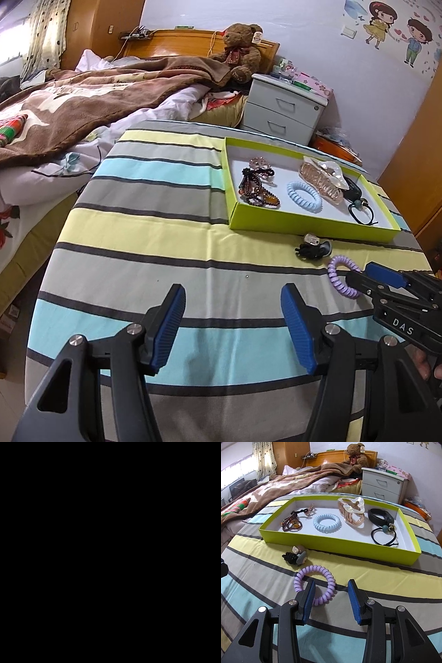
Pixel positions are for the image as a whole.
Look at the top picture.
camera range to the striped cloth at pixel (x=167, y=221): 7.9in
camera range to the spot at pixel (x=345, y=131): 45.8in
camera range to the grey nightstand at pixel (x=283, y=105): 36.0in
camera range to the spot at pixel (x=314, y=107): 33.3in
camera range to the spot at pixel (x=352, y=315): 6.4in
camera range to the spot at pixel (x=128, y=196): 8.4in
